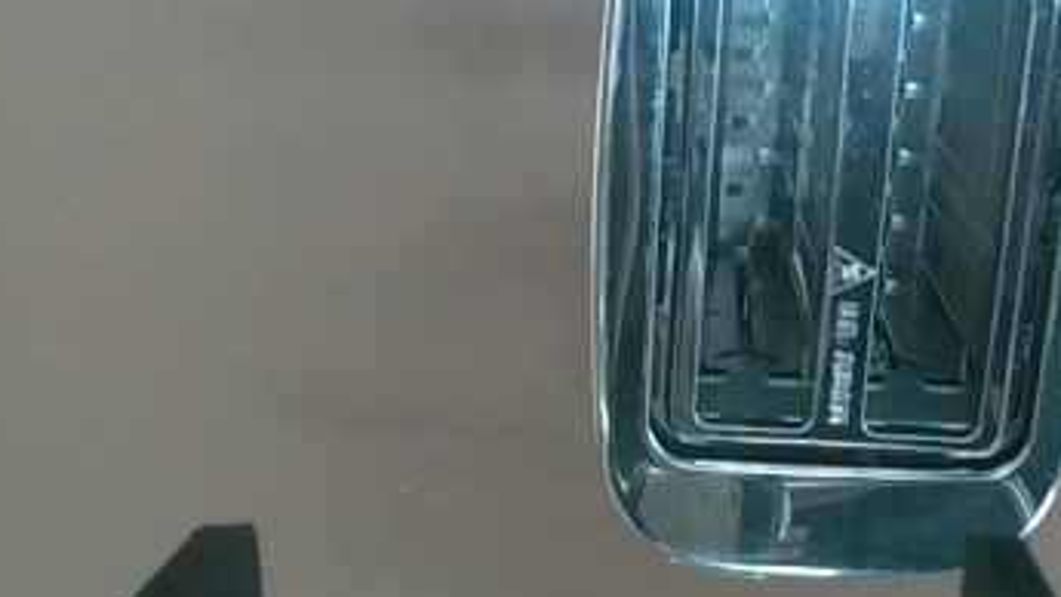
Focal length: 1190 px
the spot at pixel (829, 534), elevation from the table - 18.4 centimeters
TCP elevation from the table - 37.1 centimeters
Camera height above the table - 51.7 centimeters
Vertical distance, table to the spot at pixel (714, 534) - 18.4 centimeters
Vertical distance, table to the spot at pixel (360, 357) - 0.0 centimeters
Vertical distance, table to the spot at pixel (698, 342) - 17.5 centimeters
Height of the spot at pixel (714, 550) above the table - 18.4 centimeters
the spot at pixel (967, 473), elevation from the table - 18.4 centimeters
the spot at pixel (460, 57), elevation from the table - 0.0 centimeters
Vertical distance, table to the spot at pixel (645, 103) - 18.1 centimeters
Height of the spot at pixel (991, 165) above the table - 16.7 centimeters
